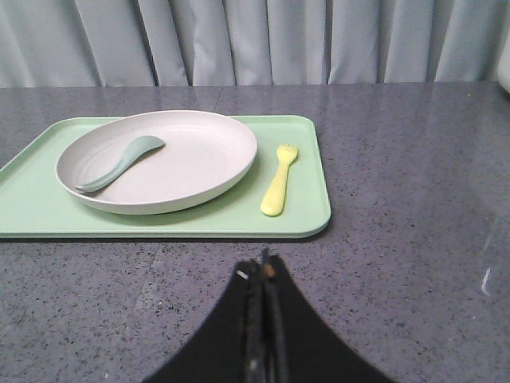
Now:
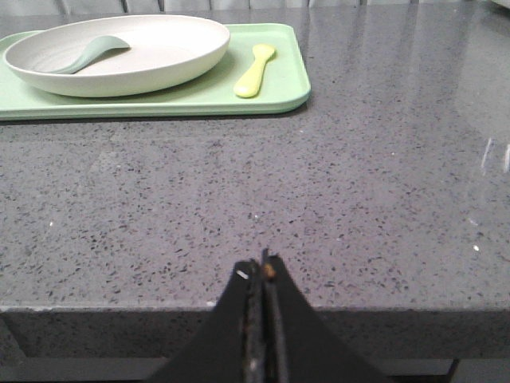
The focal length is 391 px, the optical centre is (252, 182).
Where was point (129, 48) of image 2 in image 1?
[164, 145]
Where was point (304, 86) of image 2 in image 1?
[324, 207]
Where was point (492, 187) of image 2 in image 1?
[496, 348]
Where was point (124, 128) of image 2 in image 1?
[163, 251]
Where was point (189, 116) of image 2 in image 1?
[220, 237]
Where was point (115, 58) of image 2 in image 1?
[151, 159]
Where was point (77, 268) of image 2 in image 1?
out of view
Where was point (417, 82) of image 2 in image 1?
[430, 200]
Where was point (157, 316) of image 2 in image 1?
out of view
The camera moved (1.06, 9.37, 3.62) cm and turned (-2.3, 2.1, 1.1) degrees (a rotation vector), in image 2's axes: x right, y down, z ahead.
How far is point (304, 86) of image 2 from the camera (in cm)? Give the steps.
Same point in image 1: (324, 207)
Lens distortion: small
Corrected for the turn = (324, 207) rotated by (2.3, -2.1, -1.1) degrees = (309, 190)
Shift in y = 190 − 86 = 104 px
Pixels from centre = 190 − 182 = 8 px
Depth = (focal length × move down − pixels from centre × move ahead) / shift = (391 × 9.37 − 8 × 3.62) / 104 = (3663.67 − 28.96) / 104 = 3634.71 / 104 = 34.9 cm
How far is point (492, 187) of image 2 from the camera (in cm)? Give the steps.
Same point in image 1: (496, 348)
Lens distortion: small
Corrected for the turn = (496, 348) rotated by (2.3, -2.1, -1.1) degrees = (476, 322)
Shift in y = 322 − 187 = 135 px
Pixels from centre = 322 − 182 = 140 px
Depth = (focal length × move down − pixels from centre × move ahead) / shift = (391 × 9.37 − 140 × 3.62) / 135 = (3663.67 − 506.8) / 135 = 3156.87 / 135 = 23.4 cm
